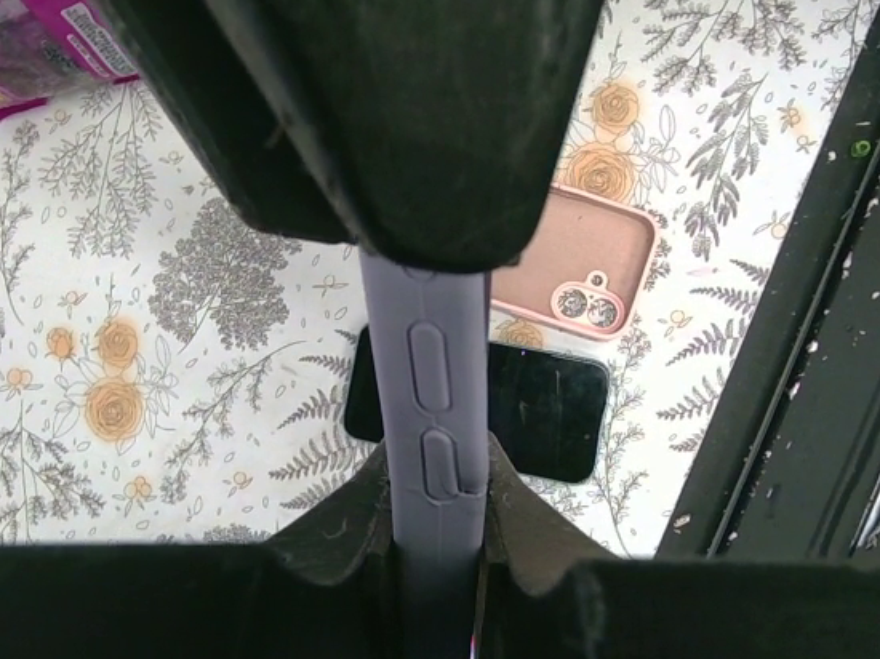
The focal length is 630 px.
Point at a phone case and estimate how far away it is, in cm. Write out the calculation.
Pixel: (578, 275)
Opposite edges: (552, 327), (595, 196)
Apparent size = sqrt((595 - 552)**2 + (327 - 196)**2) = 138 px
Physical size ~ 7.7 cm
Depth = focal length * physical size / apparent size = 630 * 7.7 / 138 = 35.2 cm
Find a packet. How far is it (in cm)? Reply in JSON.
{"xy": [20, 39], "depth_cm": 33.3}
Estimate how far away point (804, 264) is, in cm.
34.6
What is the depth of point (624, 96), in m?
0.356
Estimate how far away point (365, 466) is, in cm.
11.5
